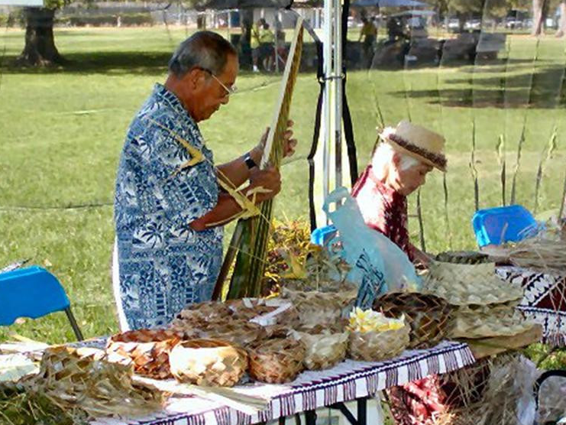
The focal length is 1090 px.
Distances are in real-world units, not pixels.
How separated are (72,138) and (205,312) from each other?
3.17 m

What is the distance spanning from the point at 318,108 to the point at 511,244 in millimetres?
1306

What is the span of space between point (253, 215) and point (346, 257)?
34cm

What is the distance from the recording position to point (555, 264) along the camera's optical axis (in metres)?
4.45

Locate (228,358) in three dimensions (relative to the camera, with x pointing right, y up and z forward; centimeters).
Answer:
(-14, -39, 288)

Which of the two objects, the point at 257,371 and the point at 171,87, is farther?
the point at 171,87

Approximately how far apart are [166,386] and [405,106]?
3.90 metres

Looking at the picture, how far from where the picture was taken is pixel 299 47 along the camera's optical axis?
397 centimetres

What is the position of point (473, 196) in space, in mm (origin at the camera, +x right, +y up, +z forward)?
(1564, 128, 8935)

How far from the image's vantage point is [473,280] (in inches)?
140

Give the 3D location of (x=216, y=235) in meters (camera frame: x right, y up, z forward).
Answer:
(-0.22, -0.07, 3.64)

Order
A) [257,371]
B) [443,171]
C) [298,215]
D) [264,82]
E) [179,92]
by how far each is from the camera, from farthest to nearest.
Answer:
1. [298,215]
2. [264,82]
3. [443,171]
4. [179,92]
5. [257,371]

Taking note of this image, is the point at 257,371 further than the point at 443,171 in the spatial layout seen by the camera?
No

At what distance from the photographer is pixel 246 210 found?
3.58m

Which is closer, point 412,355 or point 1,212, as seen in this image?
point 412,355

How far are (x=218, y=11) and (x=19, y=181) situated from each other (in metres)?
1.63

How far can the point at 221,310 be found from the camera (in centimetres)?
322

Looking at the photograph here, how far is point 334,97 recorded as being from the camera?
5400mm

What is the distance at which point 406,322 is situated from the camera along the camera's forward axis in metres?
3.27

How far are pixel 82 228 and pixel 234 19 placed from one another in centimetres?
388

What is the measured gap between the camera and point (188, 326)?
3.13m

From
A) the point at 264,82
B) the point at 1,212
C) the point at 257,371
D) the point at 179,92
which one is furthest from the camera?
the point at 1,212

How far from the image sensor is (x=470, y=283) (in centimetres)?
354
